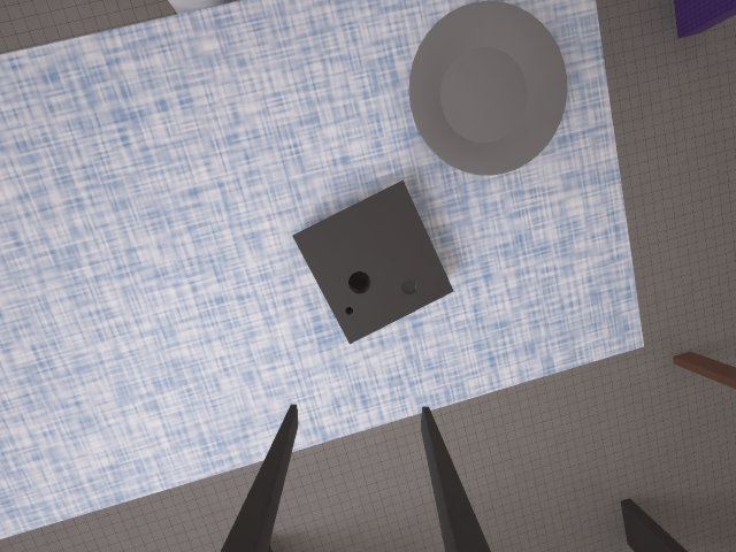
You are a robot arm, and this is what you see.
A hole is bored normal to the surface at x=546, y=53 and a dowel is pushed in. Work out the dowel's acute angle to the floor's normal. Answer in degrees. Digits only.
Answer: 20
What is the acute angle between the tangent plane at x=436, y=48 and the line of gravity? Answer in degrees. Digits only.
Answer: 70
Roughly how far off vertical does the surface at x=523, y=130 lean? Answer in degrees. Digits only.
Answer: 67
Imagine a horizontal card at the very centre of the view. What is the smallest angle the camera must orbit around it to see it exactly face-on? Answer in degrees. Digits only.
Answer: 10
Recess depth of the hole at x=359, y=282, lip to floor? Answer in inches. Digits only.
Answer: 1.3
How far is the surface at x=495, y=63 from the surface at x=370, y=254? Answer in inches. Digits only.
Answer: 10.4
